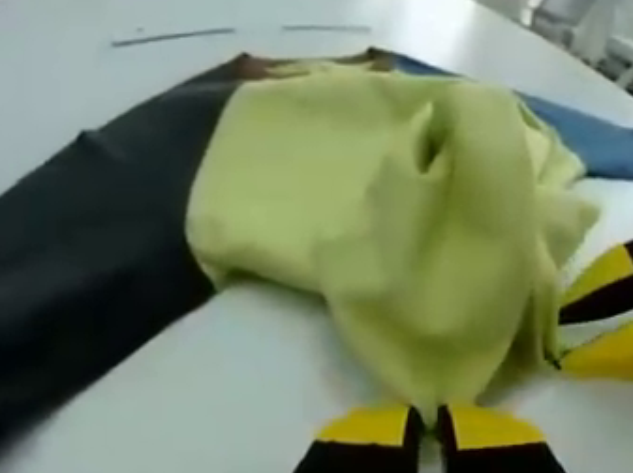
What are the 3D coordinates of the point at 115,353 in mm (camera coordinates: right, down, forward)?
(-76, 41, 128)

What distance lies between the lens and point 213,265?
0.527 ft

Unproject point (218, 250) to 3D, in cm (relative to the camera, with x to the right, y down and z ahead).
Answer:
(-4.0, 0.6, 15.9)

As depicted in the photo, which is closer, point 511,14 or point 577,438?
point 577,438

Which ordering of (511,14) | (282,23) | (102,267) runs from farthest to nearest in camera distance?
1. (511,14)
2. (282,23)
3. (102,267)

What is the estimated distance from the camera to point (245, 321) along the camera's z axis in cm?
14.5

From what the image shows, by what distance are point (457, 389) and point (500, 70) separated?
402 mm

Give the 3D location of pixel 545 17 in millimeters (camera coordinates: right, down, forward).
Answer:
(1702, -1789, 2441)

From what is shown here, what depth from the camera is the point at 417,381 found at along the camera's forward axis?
0.400 ft

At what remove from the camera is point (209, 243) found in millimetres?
161

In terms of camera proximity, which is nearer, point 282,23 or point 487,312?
point 487,312

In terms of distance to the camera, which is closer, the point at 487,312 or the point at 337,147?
the point at 487,312

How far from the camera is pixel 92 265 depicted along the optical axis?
0.484 feet

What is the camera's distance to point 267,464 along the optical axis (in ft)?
0.362

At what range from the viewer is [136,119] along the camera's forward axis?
0.228 meters

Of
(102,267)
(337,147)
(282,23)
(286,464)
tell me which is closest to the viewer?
(286,464)

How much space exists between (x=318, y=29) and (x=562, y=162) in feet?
0.972

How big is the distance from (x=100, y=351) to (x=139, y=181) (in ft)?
0.289

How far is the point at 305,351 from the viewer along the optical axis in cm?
14.0

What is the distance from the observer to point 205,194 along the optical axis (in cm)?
18.1

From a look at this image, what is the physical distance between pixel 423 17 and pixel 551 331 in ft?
1.736

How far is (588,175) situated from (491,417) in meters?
0.259

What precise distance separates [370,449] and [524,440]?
0.121 ft
